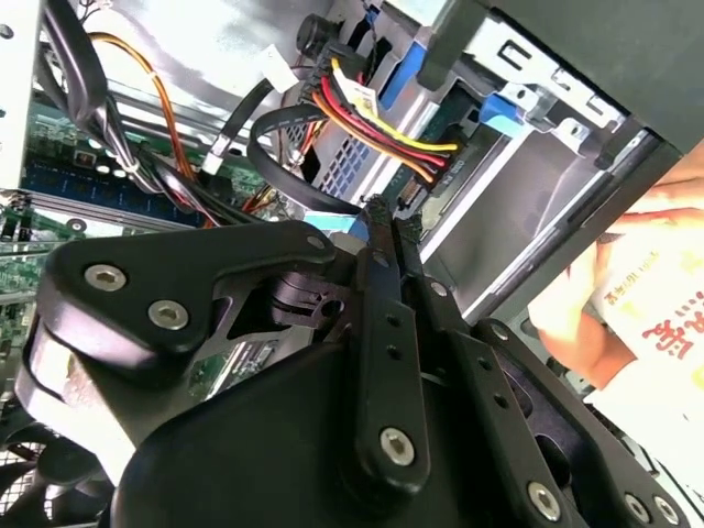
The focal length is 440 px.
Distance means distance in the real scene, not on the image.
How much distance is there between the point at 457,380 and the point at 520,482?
2.6 centimetres

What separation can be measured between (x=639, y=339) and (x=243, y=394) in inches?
26.98

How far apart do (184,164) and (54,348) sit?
0.632 feet

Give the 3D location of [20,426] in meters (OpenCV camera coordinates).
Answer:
(-0.241, 0.120, 0.315)

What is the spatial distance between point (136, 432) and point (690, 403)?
0.682 metres

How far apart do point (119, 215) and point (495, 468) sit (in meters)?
0.266

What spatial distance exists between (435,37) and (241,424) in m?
0.112

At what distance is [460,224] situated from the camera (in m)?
0.272

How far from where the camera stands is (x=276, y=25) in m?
0.258

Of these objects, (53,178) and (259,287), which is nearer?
(259,287)

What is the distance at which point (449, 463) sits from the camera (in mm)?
73

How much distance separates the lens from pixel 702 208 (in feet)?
1.229

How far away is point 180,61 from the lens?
0.843ft

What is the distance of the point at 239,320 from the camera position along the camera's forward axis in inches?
4.14

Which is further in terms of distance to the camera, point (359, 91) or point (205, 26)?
point (205, 26)

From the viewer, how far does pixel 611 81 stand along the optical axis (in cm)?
14.3

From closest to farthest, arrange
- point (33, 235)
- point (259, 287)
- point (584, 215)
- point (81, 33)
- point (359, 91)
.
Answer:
1. point (259, 287)
2. point (81, 33)
3. point (359, 91)
4. point (584, 215)
5. point (33, 235)

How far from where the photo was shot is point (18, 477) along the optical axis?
299 millimetres

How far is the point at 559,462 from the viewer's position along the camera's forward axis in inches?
3.66

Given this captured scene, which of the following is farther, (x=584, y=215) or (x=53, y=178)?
(x=53, y=178)

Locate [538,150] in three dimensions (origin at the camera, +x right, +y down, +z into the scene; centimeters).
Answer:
(9.9, -5.9, 22.9)

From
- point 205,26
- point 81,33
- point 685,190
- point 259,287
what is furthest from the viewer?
point 685,190

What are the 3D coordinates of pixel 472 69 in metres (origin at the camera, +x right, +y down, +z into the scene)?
(0.043, -0.068, 0.153)
